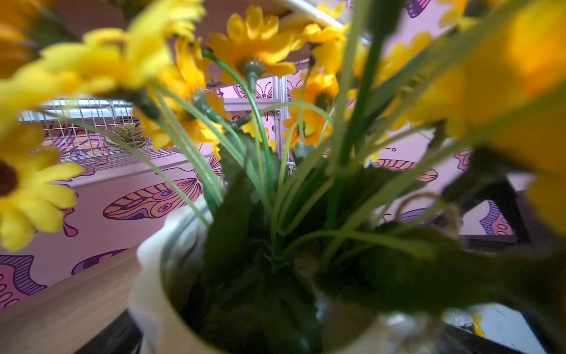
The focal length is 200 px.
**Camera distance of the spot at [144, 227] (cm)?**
42.1 centimeters

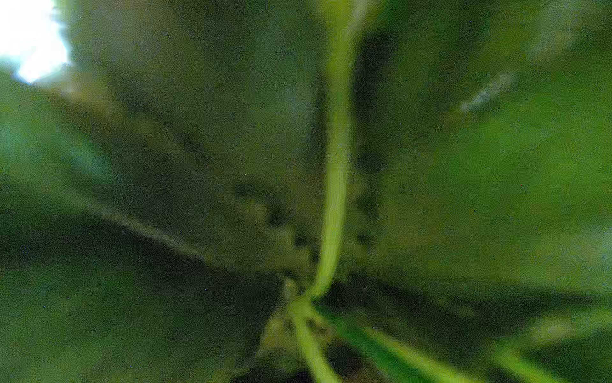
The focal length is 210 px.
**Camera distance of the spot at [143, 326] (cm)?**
11.0 centimeters

